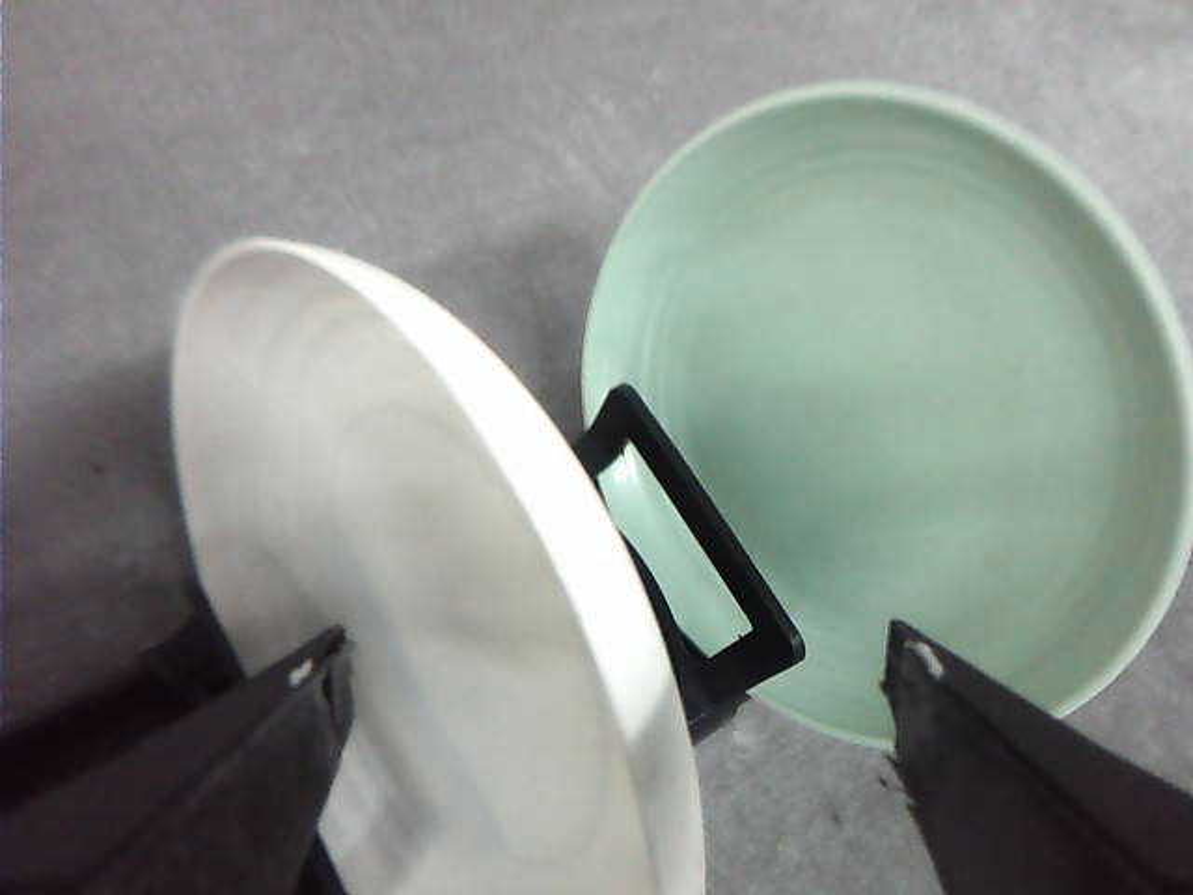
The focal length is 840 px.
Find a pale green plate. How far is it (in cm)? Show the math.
Pixel: (905, 344)
Opposite edges: (733, 116), (1086, 698)
Apparent size = sqrt((1086 - 733)^2 + (698 - 116)^2) = 681 px
Real size: about 19.0 cm
Distance from the camera = focal length * real size / apparent size = 840 * 19.0 / 681 = 23.4 cm
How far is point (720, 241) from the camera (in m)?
0.292
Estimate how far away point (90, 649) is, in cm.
28.4
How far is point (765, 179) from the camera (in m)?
0.270
